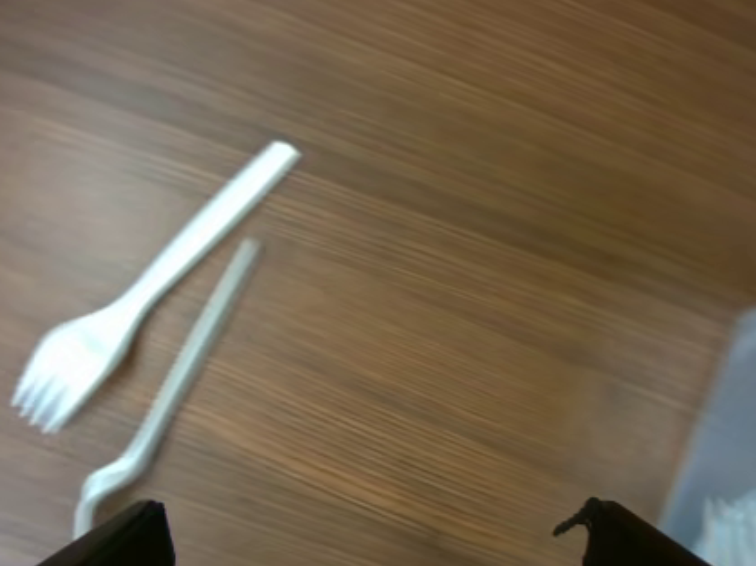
Operator: Tapping the white fork at pixel x=82, y=348 on its right side as the camera sees it: will that move the white fork at pixel x=82, y=348 away from the thin white handle at pixel x=223, y=212?
Robot: yes
Operator: Suppose you trimmed away the right half of the picture. Would most of the white fork at pixel x=82, y=348 remain?
Robot: yes
Operator: Would cropping away the left half of this picture keep the thin white handle at pixel x=223, y=212 in view?
Robot: no
